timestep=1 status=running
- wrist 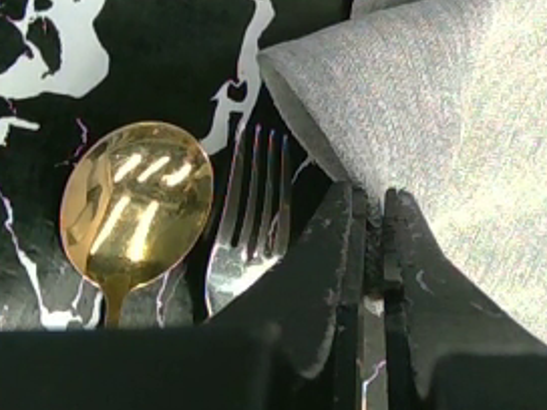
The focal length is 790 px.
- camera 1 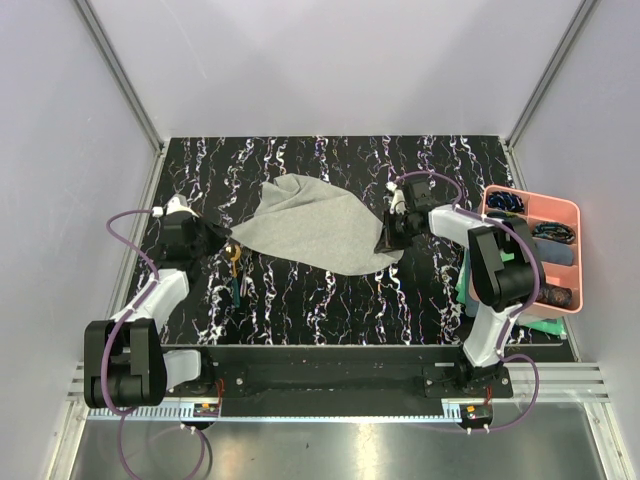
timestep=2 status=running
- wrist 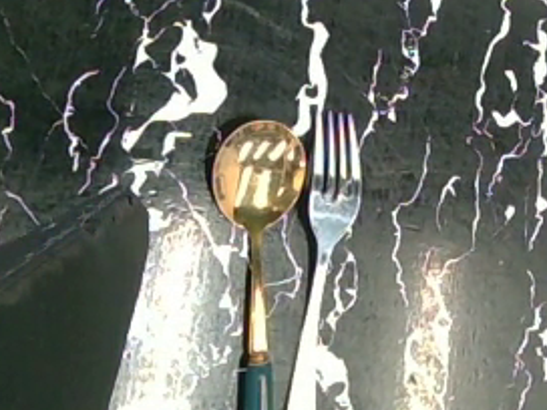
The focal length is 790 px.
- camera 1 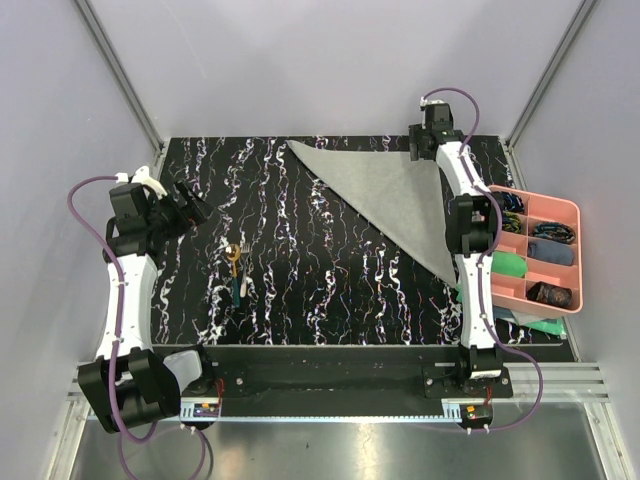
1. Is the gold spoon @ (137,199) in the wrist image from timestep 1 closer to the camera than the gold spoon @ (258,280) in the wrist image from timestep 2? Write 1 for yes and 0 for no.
1
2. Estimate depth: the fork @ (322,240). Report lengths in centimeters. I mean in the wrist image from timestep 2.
35 cm
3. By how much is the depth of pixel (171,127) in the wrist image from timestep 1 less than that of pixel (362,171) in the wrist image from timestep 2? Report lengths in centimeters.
15 cm
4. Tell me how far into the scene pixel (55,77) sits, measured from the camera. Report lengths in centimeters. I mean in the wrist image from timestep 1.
21 cm
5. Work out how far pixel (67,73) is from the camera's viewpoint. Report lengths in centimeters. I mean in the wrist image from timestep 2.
32 cm
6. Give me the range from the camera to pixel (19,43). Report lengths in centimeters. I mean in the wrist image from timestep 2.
31 cm
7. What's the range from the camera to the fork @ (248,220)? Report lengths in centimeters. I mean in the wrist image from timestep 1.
24 cm
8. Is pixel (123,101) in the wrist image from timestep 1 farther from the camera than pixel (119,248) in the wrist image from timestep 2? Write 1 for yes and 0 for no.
1
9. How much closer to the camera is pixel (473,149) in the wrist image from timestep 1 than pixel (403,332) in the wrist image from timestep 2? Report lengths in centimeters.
11 cm
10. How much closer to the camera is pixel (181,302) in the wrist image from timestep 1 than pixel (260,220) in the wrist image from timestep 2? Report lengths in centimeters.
10 cm
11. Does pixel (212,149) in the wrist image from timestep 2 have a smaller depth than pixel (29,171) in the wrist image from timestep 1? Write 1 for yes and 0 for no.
0
